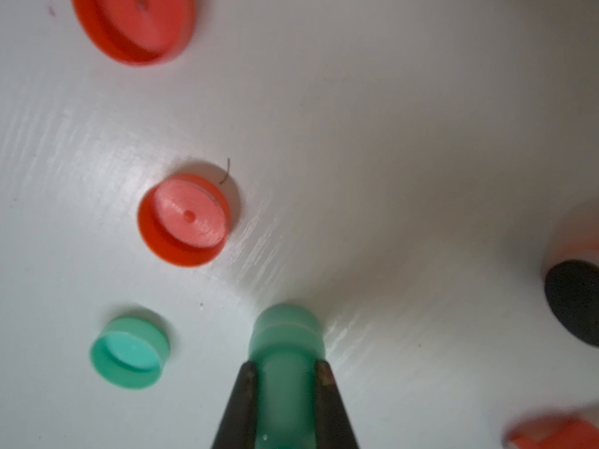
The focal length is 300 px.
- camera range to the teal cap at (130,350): 113 mm
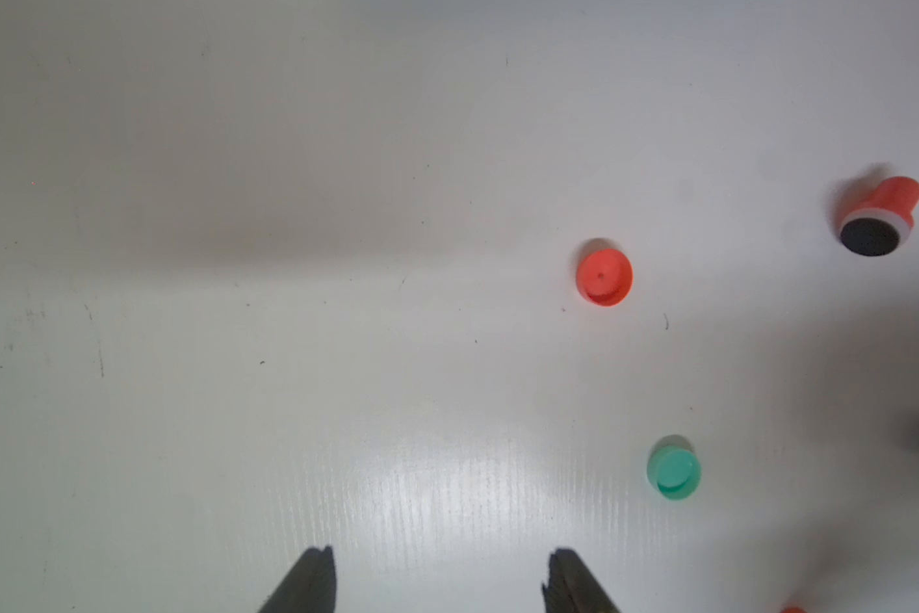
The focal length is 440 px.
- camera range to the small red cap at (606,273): 216 mm
